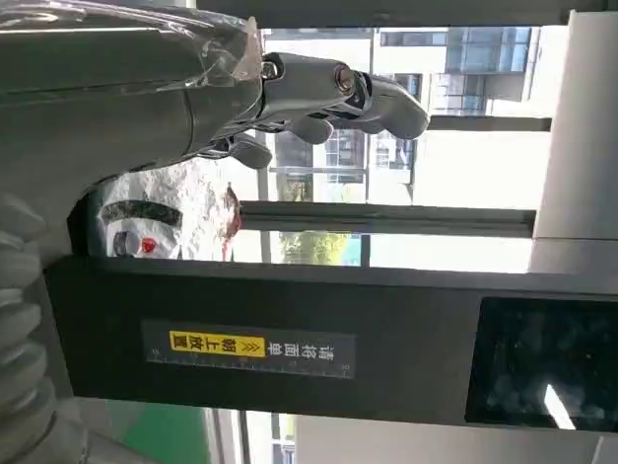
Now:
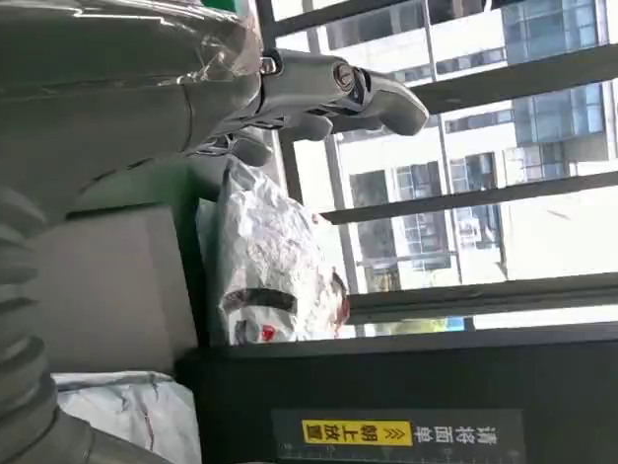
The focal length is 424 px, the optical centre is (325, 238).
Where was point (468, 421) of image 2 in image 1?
[312, 340]
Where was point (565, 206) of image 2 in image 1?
[468, 143]
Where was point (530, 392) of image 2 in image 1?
[364, 322]
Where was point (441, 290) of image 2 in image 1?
[344, 207]
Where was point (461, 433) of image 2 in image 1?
[306, 350]
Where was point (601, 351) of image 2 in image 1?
[423, 296]
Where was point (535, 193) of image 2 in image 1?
[448, 126]
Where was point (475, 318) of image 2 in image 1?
[372, 236]
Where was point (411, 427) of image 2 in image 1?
[265, 343]
